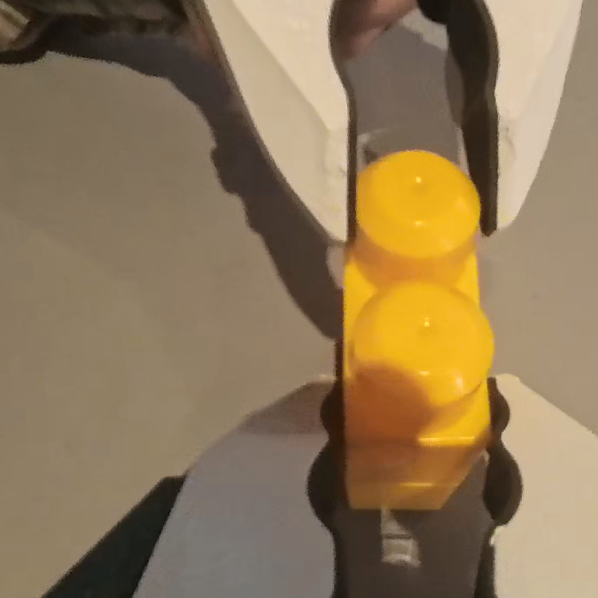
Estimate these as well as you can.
### Depth of point (x=86, y=27) from the viewer?
About 293mm

### Depth of the yellow block at (x=416, y=335) from the viewer?
About 98mm

### Depth of point (x=546, y=21) from the viewer?
About 113mm

### Depth of point (x=267, y=358) from the viewer?
About 204mm

### Depth of point (x=380, y=435) from the viewer?
About 107mm

### Depth of point (x=444, y=424) from the viewer?
About 104mm

### Depth of point (x=225, y=410) from the viewer?
About 195mm

